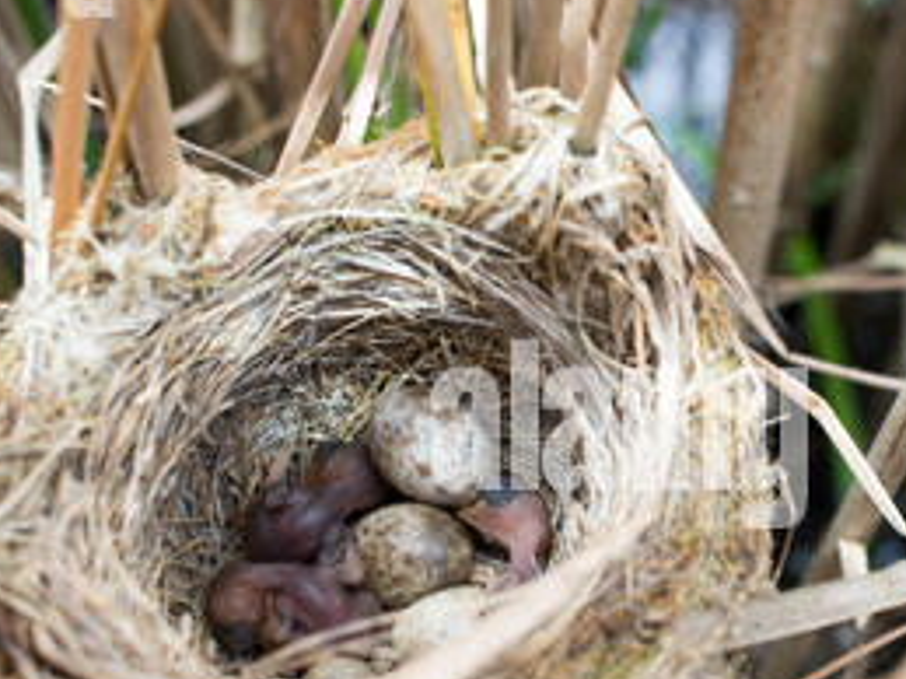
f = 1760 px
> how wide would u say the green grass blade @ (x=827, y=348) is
0.7 cm
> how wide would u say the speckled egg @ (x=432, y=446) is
1.7 cm
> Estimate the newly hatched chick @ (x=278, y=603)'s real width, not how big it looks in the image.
1.3 cm
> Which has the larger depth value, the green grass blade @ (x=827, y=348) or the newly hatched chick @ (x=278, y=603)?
the green grass blade
